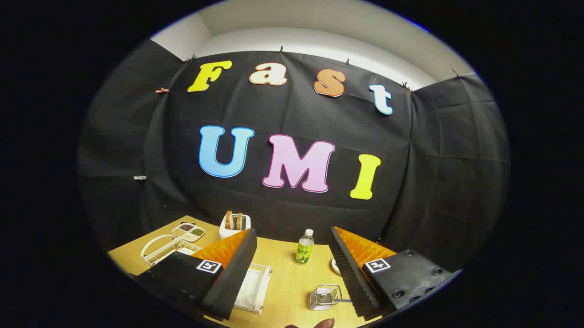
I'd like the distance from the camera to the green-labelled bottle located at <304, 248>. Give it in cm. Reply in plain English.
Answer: The distance between the lens and the green-labelled bottle located at <304, 248> is 50.0 centimetres.
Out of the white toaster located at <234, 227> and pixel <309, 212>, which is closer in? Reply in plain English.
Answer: Comparing how far the white toaster located at <234, 227> and pixel <309, 212> are from the camera, the nearer is the white toaster located at <234, 227>.
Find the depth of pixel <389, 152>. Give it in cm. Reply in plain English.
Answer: From the viewpoint of this photo, pixel <389, 152> is 82.7 centimetres away.
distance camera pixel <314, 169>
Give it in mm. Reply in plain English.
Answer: The distance between the lens and pixel <314, 169> is 779 millimetres.
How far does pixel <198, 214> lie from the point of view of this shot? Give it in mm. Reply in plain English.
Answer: Pixel <198, 214> lies at roughly 736 millimetres from the camera.
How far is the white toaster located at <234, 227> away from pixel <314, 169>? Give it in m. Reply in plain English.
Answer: The vector from the white toaster located at <234, 227> to pixel <314, 169> has a length of 0.504 metres.
